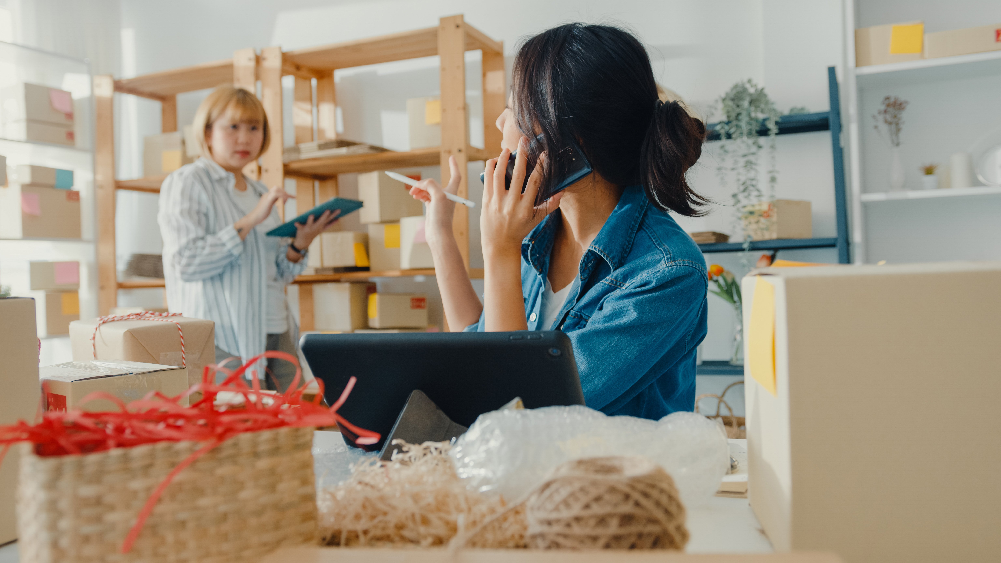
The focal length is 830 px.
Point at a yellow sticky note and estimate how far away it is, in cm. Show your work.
Position in the image: (762, 335)
Edges: (762, 277), (769, 392)
Apparent size = √((769 − 762)² + (392 − 277)²) = 115 px
Actual size ≈ 8.4 cm
Distance = focal length × actual size ÷ apparent size = 830 × 8.4 ÷ 115 = 60.6 cm
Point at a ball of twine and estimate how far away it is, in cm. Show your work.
Position in the image: (606, 507)
Edges: (525, 509), (682, 505)
Apparent size = √((682 − 525)² + (509 − 505)²) = 157 px
Actual size ≈ 9.2 cm
Distance = focal length × actual size ÷ apparent size = 830 × 9.2 ÷ 157 = 48.6 cm
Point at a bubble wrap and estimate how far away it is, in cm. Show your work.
Position in the image: (588, 436)
Edges: (453, 448), (728, 448)
Apparent size = 728 − 453 = 275 px
Actual size ≈ 19.4 cm
Distance = focal length × actual size ÷ apparent size = 830 × 19.4 ÷ 275 = 58.6 cm
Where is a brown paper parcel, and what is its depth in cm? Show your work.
Position in the image: (147, 343)
Edges: (70, 338), (214, 347)
Apparent size = √((214 − 70)² + (347 − 338)²) = 144 px
Actual size ≈ 17.9 cm
Distance = focal length × actual size ÷ apparent size = 830 × 17.9 ÷ 144 = 103.2 cm
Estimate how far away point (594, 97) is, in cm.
107.3
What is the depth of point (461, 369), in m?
0.743
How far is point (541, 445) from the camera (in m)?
0.570
